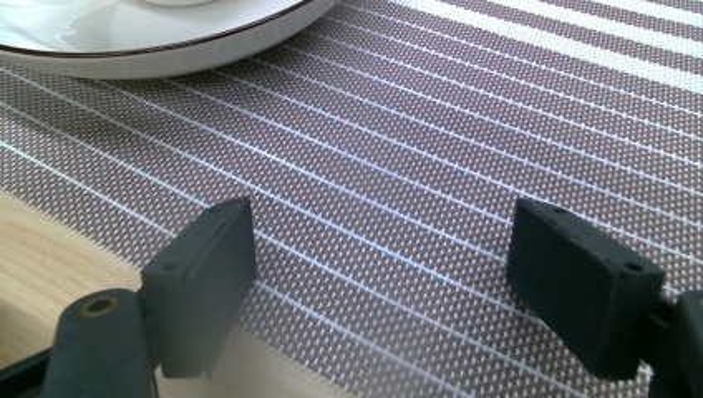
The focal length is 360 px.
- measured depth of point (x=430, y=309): 0.099 m
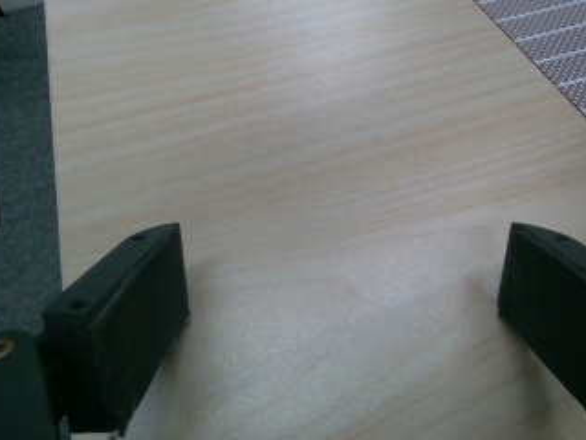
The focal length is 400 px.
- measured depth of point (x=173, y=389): 0.093 m
